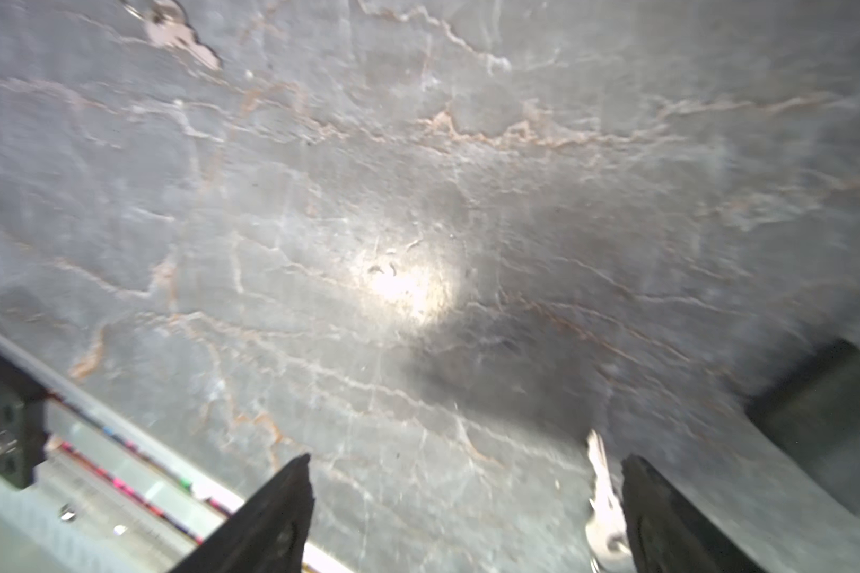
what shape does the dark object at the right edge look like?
blocky, with straight edges
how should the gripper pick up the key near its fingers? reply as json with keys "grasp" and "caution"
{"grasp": "pinch it gently across its narrow sides", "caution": "it lies flat, so go in low without pressing hard on the surface"}
To aim at the spot located at [856, 424], where should the TCP go, across and up or down?
Go 9.1cm to the right and 2.1cm up.
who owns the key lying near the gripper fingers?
i can't tell from the photo who owns that key.
